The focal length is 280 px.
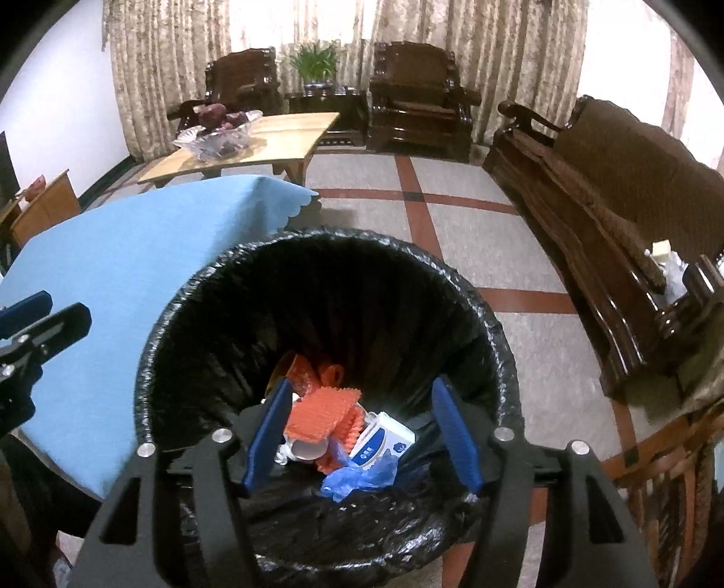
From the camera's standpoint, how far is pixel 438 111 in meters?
1.629

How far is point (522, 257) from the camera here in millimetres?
1143

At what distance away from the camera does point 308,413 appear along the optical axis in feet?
1.088

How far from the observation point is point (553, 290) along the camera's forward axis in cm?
101.5

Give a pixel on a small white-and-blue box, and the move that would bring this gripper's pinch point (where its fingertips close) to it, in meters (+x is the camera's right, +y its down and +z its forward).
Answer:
(380, 441), offset (0.020, 0.133, 0.194)

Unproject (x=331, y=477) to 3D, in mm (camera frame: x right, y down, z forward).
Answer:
(-39, 211, 297)

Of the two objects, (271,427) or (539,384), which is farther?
(539,384)

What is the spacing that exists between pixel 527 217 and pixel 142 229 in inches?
66.75

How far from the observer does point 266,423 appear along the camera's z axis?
3.29 inches

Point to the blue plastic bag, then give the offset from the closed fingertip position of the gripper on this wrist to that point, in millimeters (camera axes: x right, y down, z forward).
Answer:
[362,474], offset (-3, 171, 172)

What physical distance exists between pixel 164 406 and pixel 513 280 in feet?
3.920

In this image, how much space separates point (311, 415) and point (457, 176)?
6.036ft

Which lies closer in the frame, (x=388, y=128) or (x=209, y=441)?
(x=209, y=441)

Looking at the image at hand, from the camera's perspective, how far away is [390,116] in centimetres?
165.2

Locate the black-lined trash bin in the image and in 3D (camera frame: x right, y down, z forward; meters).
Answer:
(190, 308), at (-0.174, 0.000, 0.241)

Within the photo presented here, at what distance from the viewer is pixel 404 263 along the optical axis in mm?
289

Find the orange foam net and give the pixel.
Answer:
(324,409)

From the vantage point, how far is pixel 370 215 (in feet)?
4.192

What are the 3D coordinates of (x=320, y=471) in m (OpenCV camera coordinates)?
(-0.060, 0.225, 0.333)

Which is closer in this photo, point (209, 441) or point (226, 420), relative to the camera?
point (209, 441)

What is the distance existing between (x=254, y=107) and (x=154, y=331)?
7.407 feet
